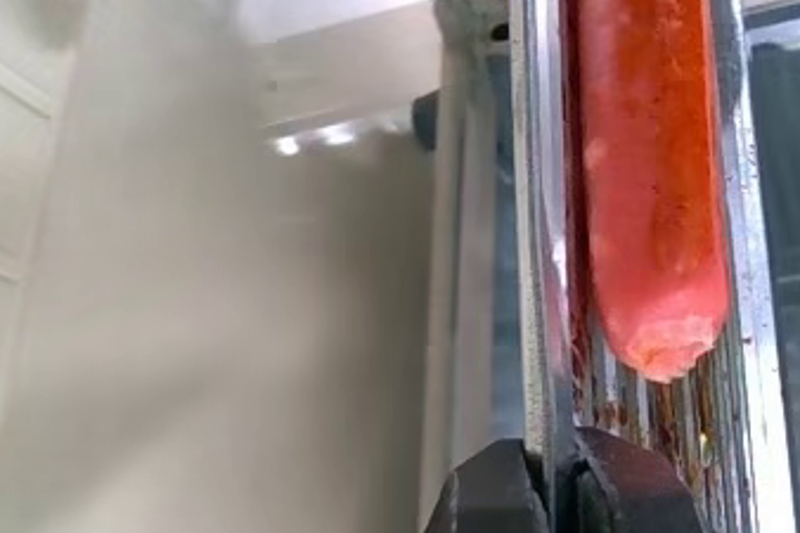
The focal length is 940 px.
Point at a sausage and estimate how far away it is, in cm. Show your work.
Position in the image: (642, 50)
Edge pixels: (579, 100), (711, 91)
Size in pixels = √((711 - 579)² + (100 - 91)²) = 132 px
True size ≈ 1.5 cm
Depth = focal length × true size / size in pixels = 940 × 1.5 / 132 = 10.7 cm
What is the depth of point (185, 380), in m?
0.230
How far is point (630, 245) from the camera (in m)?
0.104
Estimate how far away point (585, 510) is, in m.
0.081
